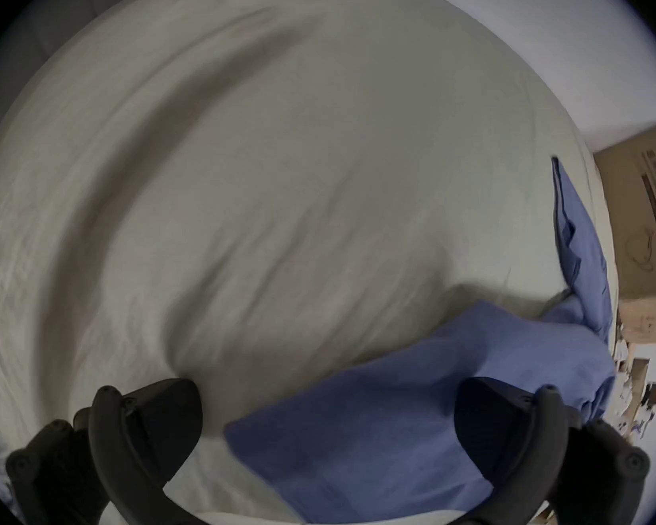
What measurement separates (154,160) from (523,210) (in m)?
0.199

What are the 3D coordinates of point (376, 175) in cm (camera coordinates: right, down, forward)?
(1.9, -3.4, 8.4)

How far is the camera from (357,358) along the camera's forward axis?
70 mm

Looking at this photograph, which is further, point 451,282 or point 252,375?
point 451,282

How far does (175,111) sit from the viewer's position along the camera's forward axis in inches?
2.76

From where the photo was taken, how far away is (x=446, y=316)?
81 millimetres

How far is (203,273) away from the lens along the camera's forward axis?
0.065 m

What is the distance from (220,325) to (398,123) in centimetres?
11.4

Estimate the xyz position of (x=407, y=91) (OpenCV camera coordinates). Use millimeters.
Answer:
(45, -98, 100)

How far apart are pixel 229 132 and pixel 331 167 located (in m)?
0.043

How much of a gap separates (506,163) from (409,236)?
110 millimetres

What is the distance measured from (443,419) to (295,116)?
134mm

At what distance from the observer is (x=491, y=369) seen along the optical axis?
0.221 feet

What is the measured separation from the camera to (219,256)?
0.219ft

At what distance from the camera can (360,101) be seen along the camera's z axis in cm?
9.0

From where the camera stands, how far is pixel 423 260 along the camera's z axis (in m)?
0.083

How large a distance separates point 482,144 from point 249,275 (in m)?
0.150

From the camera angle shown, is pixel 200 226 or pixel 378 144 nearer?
pixel 200 226

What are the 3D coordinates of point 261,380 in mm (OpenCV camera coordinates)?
(-21, 37, 64)

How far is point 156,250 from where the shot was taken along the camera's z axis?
6.2 centimetres
